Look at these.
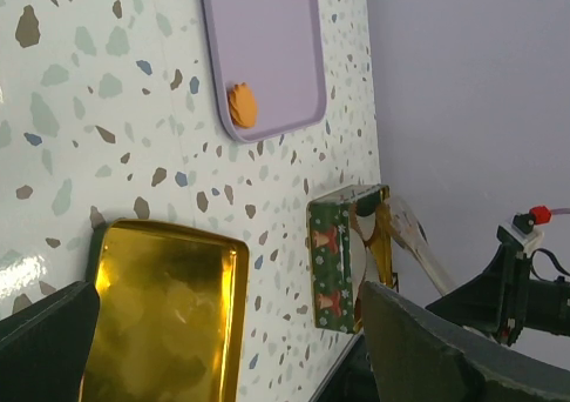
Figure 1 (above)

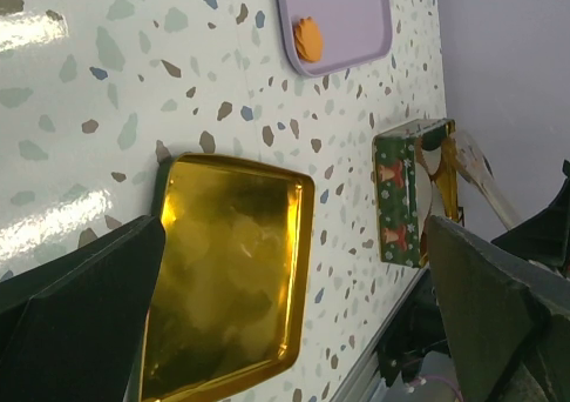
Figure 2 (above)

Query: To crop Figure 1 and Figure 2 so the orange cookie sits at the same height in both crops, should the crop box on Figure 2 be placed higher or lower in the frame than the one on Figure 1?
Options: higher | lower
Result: higher
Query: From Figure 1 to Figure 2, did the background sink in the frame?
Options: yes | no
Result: no
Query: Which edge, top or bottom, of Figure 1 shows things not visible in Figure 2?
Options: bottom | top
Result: top
